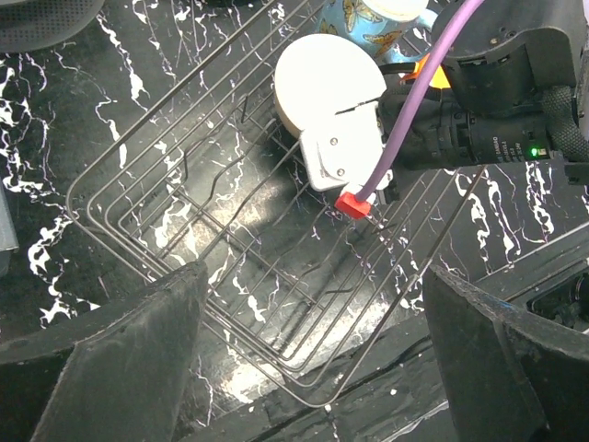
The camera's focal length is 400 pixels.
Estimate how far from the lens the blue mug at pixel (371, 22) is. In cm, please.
About 37 cm.
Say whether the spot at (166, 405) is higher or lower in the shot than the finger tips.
Lower.
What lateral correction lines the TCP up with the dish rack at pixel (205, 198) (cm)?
12 cm to the left.
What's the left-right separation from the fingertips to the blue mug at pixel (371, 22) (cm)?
5 cm to the right.
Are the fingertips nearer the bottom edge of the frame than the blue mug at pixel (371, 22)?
Yes.
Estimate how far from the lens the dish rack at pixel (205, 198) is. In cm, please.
About 41 cm.
